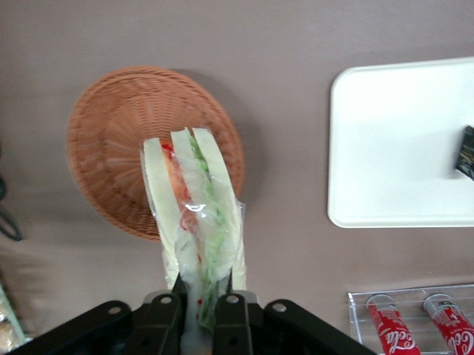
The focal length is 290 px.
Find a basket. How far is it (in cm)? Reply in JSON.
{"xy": [135, 103], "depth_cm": 46.9}
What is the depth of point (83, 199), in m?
0.570
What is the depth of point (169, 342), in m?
0.094
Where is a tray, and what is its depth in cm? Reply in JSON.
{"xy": [401, 116], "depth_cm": 43.4}
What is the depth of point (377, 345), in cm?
60.9
